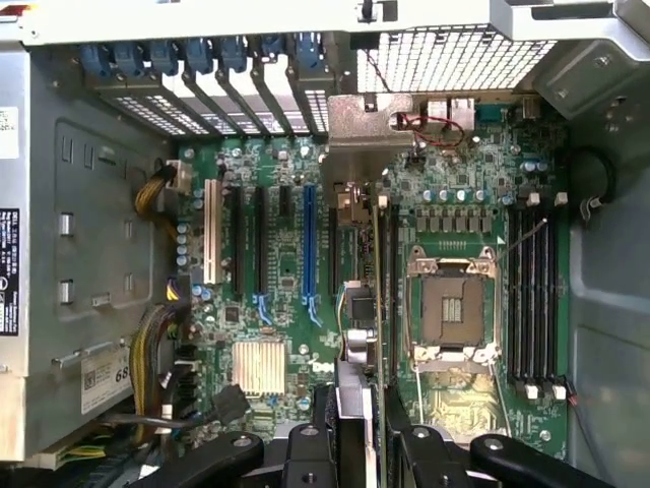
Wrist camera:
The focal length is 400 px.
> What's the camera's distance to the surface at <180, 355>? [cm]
33.9
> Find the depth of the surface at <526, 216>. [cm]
31.4
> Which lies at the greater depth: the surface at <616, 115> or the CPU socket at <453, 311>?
CPU socket at <453, 311>
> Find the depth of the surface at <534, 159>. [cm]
31.9
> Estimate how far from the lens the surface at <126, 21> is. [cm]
19.0
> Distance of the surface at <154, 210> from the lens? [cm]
31.3
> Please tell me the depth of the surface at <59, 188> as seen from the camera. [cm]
22.1
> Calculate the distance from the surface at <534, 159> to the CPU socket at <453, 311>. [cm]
13.9
